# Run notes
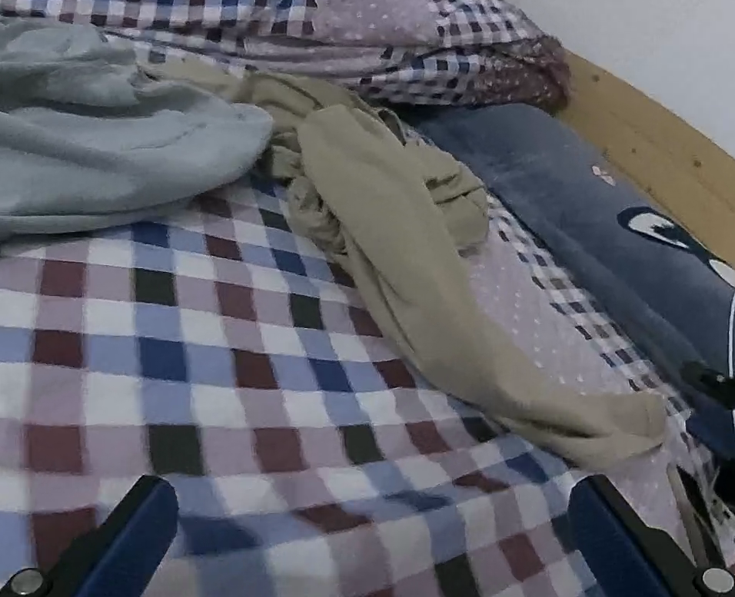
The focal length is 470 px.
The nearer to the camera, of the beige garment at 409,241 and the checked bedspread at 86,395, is the checked bedspread.
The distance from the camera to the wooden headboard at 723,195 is 75.0 cm.
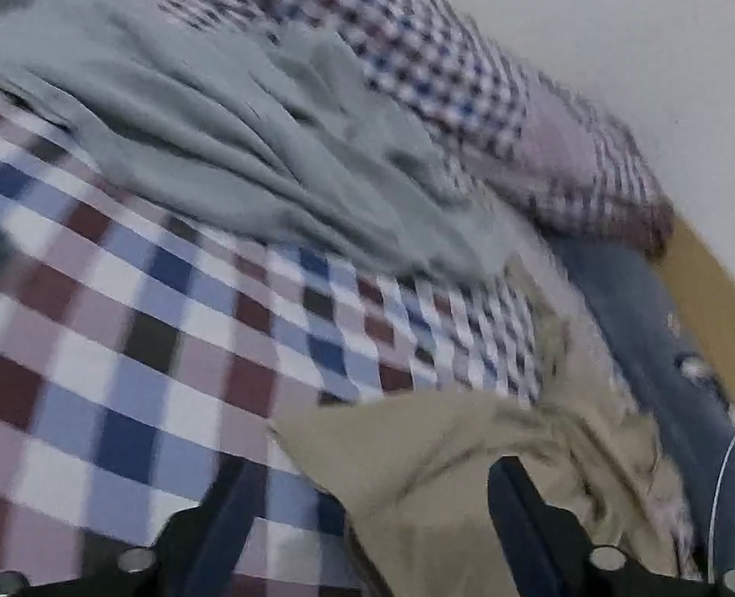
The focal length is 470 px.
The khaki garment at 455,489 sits 25.1 cm from the camera.
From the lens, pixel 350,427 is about 22.8 cm away.
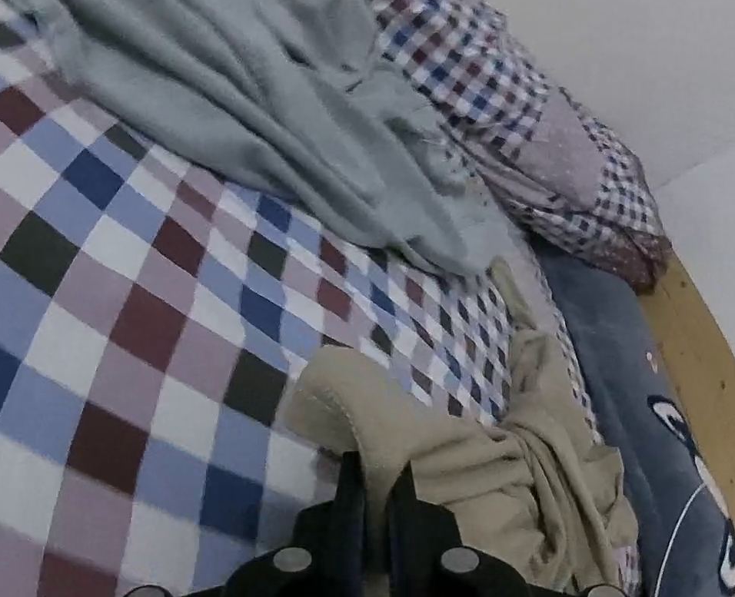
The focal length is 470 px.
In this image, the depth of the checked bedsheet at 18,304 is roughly 12.4 cm.
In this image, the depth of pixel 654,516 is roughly 65.5 cm.
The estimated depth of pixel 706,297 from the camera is 118.8 cm.
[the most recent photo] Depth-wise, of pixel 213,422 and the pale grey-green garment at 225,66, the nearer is pixel 213,422.
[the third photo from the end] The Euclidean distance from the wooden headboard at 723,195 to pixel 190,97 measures 95.7 cm.
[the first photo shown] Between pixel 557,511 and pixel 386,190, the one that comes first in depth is pixel 557,511.
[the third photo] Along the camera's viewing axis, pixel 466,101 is 82.7 cm out.
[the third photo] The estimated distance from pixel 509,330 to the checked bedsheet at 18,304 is 57.4 cm.
